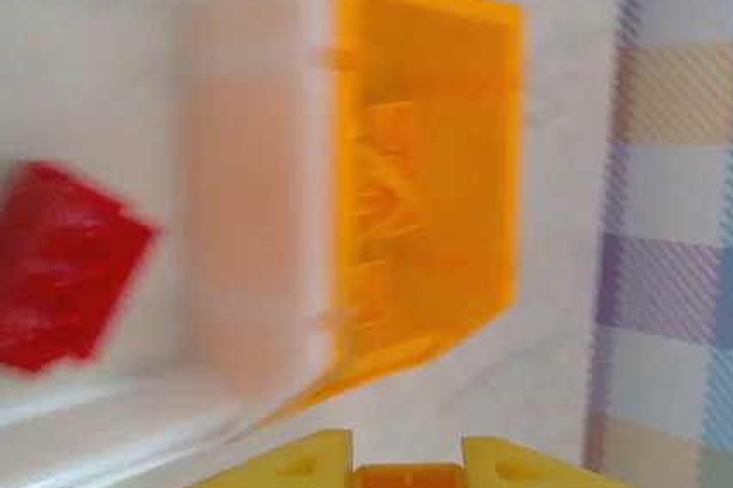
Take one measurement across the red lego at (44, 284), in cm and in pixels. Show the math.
Actual span ≈ 6.0 cm
Edge pixels: (4, 367), (93, 185)
Span in pixels = sqrt((93 - 4)^2 + (367 - 185)^2) = 203 px
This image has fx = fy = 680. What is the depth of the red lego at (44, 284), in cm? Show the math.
Distance = focal length * actual span / span in pixels = 680 * 6.0 / 203 = 20.1 cm
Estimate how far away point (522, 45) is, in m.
0.315
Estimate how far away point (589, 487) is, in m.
0.072
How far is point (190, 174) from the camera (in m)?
0.274
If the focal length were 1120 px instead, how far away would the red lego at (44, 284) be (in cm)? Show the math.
Distance = focal length * actual span / span in pixels = 1120 * 6.0 / 203 = 33.1 cm
